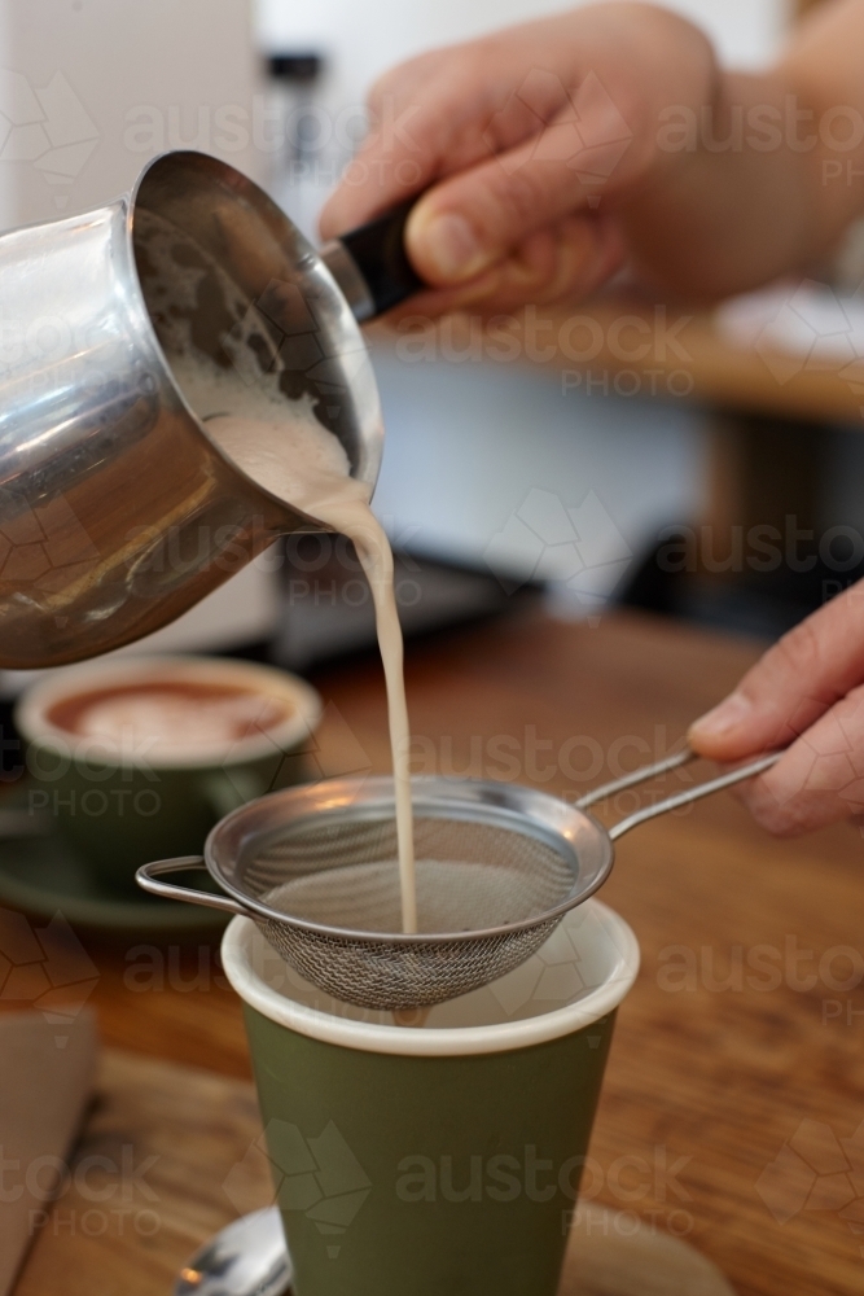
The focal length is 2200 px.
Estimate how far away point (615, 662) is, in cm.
86.0
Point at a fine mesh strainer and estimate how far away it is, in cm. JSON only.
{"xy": [459, 880], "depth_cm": 51.6}
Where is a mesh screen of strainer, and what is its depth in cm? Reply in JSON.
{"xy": [369, 875], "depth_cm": 50.8}
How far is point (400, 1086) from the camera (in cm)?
43.2
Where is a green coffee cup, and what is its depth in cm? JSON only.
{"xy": [150, 778], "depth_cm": 61.6}
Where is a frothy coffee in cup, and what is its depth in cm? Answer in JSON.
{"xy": [170, 716], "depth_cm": 67.4}
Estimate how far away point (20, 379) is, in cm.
45.7
